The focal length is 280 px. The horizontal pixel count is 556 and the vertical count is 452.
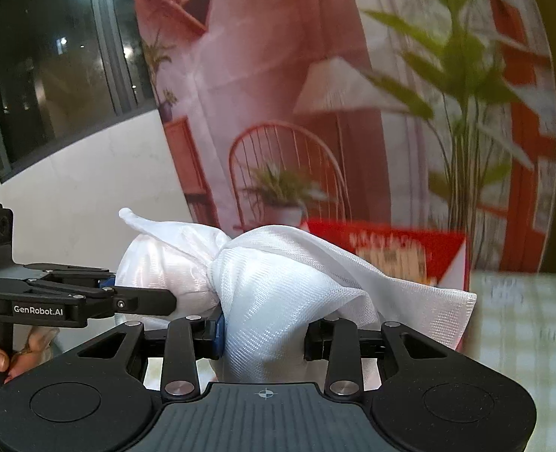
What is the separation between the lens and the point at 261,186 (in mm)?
862

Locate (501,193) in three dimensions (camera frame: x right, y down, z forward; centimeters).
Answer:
(45.4, -7.3, 43.2)

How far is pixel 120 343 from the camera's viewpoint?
0.070 m

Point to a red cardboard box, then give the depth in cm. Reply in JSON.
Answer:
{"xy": [396, 252], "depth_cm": 45.4}

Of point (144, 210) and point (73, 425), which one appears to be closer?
point (73, 425)

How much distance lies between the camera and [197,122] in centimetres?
90.3

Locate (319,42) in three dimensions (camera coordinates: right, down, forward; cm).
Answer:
(9.8, -41.7, 53.2)

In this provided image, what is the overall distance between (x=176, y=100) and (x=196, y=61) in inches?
7.49

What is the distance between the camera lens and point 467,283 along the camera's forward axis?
0.976 feet

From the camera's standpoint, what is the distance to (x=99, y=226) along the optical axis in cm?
110.0

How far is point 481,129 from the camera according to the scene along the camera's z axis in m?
0.411

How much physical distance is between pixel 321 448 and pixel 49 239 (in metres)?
1.412

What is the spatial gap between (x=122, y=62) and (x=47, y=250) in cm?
101.4

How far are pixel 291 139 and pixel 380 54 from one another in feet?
1.075

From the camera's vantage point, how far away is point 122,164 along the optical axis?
1.109 m

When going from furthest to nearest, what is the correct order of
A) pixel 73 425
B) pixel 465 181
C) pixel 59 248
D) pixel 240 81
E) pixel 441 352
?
pixel 59 248 → pixel 240 81 → pixel 465 181 → pixel 441 352 → pixel 73 425

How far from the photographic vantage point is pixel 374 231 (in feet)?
1.533

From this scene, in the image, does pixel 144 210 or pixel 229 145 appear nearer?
pixel 229 145
